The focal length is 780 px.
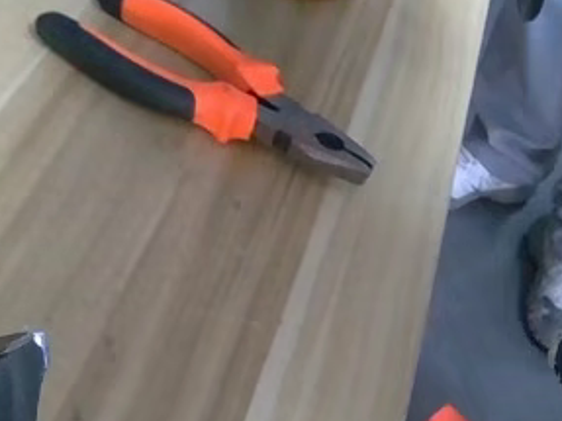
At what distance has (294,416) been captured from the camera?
0.264 m

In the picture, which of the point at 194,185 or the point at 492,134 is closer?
the point at 194,185

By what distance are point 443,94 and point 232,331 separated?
0.195 metres

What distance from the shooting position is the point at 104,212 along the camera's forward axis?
0.978 feet

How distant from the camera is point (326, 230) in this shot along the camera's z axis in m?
0.325

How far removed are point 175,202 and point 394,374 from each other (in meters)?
0.109

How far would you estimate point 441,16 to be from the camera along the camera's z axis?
0.460 m

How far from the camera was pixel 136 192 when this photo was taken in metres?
0.308

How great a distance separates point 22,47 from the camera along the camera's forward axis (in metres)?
0.342

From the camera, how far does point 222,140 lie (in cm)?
33.8

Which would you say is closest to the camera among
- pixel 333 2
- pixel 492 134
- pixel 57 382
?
pixel 57 382

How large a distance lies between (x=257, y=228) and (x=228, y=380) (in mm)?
72

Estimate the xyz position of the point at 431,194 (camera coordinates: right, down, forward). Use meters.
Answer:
(0.068, -0.006, 0.357)

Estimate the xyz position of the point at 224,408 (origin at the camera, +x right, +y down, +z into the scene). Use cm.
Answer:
(-1.9, 6.8, 25.9)

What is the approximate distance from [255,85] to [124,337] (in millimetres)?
136

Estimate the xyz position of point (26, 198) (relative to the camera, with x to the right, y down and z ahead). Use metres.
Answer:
(-0.097, -0.004, 0.291)

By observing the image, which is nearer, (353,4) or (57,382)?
(57,382)

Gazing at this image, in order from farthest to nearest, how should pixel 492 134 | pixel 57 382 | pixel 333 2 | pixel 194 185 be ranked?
pixel 492 134 > pixel 333 2 > pixel 194 185 > pixel 57 382

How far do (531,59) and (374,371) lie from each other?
0.908 meters

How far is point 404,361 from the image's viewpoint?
11.52 inches

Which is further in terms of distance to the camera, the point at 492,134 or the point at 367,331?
the point at 492,134

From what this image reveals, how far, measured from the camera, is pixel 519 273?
126.9 cm

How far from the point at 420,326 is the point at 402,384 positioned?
30 millimetres
